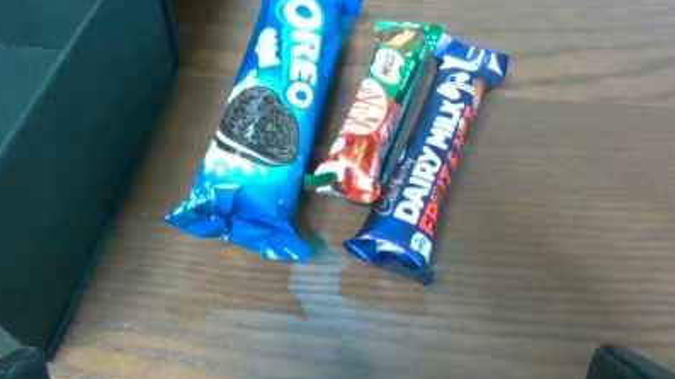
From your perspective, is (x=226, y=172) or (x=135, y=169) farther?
(x=135, y=169)

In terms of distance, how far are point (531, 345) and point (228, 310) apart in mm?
124

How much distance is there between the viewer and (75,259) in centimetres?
22.1

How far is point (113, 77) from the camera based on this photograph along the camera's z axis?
23.6 cm

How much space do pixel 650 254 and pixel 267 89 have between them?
0.616 ft

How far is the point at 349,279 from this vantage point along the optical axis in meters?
0.239

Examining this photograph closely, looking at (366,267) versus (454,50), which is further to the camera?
(454,50)

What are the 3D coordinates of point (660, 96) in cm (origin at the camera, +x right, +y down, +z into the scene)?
(18.2, -5.3, 31.9)

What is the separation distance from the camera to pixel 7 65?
0.995 ft

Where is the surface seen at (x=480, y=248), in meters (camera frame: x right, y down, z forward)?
(0.064, 0.027, 0.252)

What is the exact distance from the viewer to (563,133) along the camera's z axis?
298mm

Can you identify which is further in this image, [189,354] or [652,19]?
[652,19]

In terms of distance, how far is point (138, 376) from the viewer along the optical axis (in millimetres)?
208

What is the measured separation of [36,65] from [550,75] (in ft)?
0.968

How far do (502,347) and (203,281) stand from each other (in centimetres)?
12.6

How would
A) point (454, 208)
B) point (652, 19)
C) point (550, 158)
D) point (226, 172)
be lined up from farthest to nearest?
point (652, 19) > point (550, 158) > point (454, 208) > point (226, 172)

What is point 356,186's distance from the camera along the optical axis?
238 mm

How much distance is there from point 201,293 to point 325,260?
2.17 inches

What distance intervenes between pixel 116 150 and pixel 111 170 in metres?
0.010

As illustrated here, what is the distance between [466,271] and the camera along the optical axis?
0.244 metres

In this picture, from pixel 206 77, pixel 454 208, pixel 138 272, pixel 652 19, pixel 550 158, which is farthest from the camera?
pixel 652 19

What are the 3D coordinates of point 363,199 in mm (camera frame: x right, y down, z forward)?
(11, 4, 239)

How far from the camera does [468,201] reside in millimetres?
267
